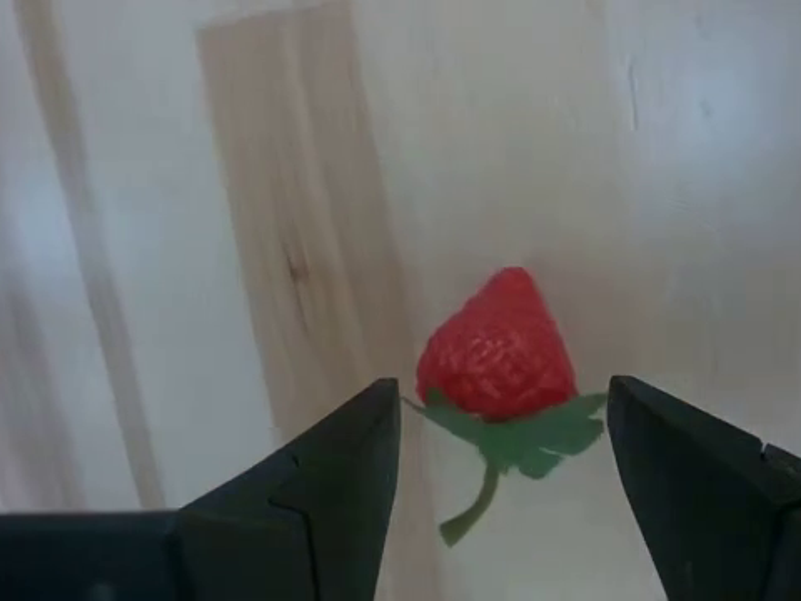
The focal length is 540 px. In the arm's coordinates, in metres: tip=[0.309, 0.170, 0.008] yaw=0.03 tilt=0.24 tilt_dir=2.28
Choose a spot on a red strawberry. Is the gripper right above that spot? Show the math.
Red strawberry: at (494, 361)
Spot straight below the gripper: (506, 395)
Offset right in the image ≈ -0.002 m
Offset up in the image ≈ 0.009 m
Image right, in the arm's axes = (cos(yaw), sin(yaw)) = (cos(0.03), sin(0.03)) = (1.000, 0.030)
Image up, in the arm's axes = (-sin(yaw), cos(yaw)) = (-0.030, 1.000)
Move = offset right × image right + offset up × image up = -0.002 × (1.000, 0.030) + 0.009 × (-0.030, 1.000) = (-0.002, 0.009) m
Goal = tip + move = (0.309, 0.170) + (-0.002, 0.009) = (0.307, 0.179) m
Length of the move = √((-0.002)² + 0.009²) = 0.009 m
Lined up (within 0.02 m)? 0.009 < 0.02, so yes
